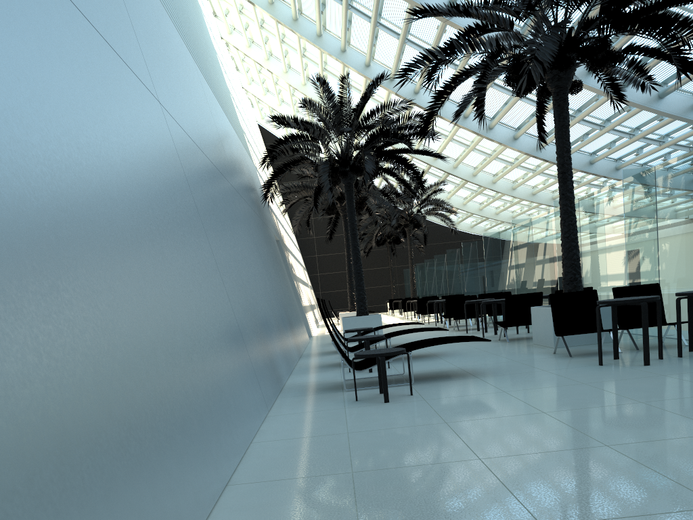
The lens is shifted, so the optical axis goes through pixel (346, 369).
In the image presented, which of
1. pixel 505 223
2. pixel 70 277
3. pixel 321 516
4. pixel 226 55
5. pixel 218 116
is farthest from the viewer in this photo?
pixel 505 223

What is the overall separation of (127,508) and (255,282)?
6798mm

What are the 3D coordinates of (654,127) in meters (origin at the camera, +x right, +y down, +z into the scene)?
(8.73, -6.87, 16.74)

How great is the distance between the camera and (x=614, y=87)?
10.8 meters

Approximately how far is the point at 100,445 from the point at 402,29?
17764mm

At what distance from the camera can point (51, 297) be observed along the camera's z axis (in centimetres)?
223

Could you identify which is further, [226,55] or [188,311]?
[226,55]

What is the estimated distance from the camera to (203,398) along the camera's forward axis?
12.7 feet

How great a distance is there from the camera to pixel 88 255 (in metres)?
2.74

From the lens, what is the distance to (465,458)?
3813 millimetres

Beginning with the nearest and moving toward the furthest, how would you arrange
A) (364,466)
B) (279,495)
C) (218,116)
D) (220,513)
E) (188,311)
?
(220,513) < (279,495) < (364,466) < (188,311) < (218,116)

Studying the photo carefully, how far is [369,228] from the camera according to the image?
2748 cm

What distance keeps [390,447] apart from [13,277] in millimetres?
2844

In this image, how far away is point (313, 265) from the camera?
130 feet

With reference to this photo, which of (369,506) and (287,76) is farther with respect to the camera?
(287,76)

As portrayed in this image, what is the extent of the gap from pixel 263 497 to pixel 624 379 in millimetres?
4283

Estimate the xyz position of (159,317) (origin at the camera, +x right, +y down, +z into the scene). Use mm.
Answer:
(-1112, -313, 3506)

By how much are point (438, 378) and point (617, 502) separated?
15.0 feet

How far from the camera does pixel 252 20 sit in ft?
75.8

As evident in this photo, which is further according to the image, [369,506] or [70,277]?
[369,506]

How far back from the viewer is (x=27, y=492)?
1.70m

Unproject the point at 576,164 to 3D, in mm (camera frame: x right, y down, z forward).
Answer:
(8146, -7264, 20918)

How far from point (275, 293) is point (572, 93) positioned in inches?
246
